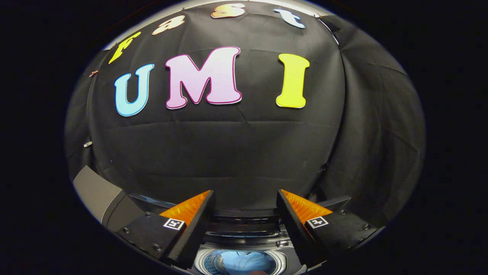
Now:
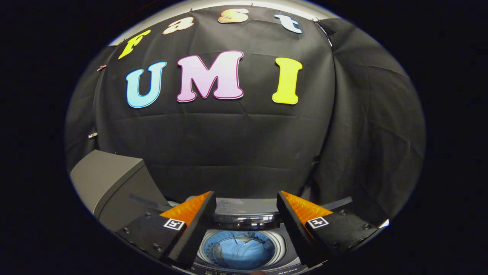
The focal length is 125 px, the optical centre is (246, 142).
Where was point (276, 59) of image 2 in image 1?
[280, 56]
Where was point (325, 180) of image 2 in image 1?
[332, 189]
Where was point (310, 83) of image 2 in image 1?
[318, 83]
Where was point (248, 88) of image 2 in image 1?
[248, 90]
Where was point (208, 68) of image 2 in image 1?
[199, 68]
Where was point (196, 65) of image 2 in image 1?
[186, 66]
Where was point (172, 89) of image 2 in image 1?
[160, 94]
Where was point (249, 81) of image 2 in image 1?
[248, 82]
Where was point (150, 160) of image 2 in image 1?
[144, 171]
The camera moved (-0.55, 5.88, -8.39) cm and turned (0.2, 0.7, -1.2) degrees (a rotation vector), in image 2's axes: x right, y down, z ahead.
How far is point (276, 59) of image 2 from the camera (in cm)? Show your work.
In image 1: (280, 56)
Lens distortion: too large to triangulate
Depth ≈ 50.3 cm
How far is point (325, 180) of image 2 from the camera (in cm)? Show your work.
In image 1: (332, 189)
Lens distortion: too large to triangulate
Depth ≈ 67.3 cm
